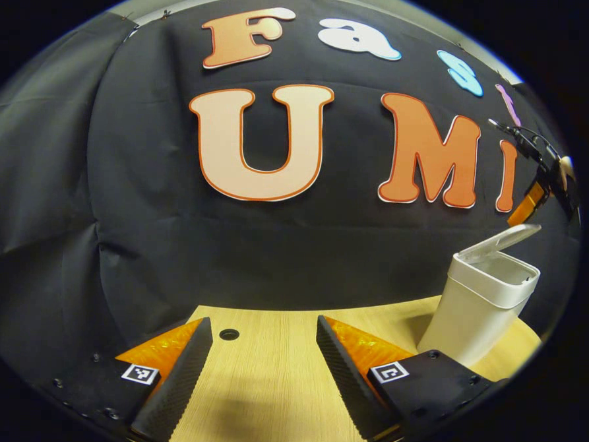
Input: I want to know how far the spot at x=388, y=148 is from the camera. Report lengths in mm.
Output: 433 millimeters
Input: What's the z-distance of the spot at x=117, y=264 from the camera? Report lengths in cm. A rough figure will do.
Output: 36 centimeters
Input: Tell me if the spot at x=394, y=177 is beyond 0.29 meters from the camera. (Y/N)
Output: Y
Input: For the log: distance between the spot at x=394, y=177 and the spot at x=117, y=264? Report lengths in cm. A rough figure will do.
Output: 69 centimeters
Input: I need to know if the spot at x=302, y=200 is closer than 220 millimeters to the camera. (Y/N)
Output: N
